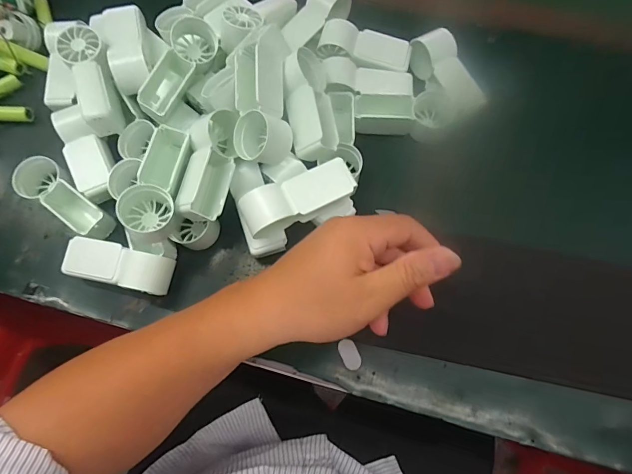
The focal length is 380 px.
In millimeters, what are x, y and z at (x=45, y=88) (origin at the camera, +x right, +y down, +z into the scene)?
(-264, -145, 374)

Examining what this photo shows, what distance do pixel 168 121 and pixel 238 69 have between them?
92 millimetres

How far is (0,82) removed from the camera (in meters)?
0.39

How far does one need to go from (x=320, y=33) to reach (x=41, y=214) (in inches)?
12.60

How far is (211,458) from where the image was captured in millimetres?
428

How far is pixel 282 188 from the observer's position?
0.31m

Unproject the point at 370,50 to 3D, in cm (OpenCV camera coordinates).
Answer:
(5.4, -18.5, 38.0)

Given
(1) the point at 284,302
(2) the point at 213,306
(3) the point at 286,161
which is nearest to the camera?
(1) the point at 284,302

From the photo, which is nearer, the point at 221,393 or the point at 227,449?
the point at 227,449

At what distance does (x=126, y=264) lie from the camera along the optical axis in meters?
0.32

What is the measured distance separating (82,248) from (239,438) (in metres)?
0.27

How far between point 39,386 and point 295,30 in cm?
37.5

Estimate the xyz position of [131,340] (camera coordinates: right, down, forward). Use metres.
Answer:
(-0.128, 0.071, 0.266)

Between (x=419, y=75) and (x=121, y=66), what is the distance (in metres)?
0.28

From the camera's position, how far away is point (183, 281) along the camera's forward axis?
0.35 meters

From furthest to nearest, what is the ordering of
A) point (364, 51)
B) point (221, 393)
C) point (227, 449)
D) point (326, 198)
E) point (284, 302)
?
point (221, 393) → point (227, 449) → point (364, 51) → point (326, 198) → point (284, 302)

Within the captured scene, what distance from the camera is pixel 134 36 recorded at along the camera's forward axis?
1.156ft

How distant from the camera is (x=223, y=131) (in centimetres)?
34.7

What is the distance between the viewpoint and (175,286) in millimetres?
348

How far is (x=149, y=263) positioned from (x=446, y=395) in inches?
10.53

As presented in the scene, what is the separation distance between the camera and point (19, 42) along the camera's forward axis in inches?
15.29

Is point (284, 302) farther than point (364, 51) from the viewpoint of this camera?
No

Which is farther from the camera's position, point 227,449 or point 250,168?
point 227,449
